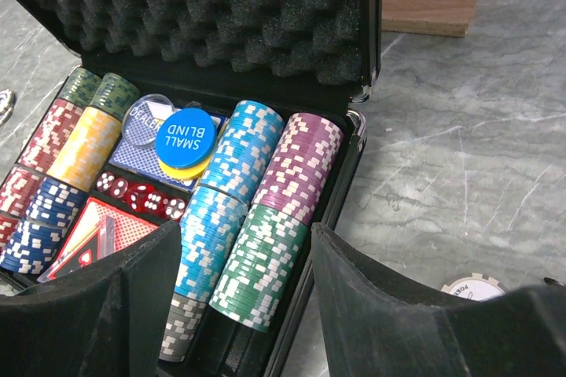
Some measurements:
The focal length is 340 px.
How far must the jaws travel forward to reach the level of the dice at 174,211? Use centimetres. 6.7 cm
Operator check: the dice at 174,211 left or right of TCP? left
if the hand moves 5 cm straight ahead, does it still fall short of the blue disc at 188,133 yes
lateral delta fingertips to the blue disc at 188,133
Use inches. 1.9 in left
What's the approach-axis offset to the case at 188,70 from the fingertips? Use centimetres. 17.1 cm
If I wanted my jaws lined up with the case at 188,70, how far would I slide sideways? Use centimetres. 5.2 cm left
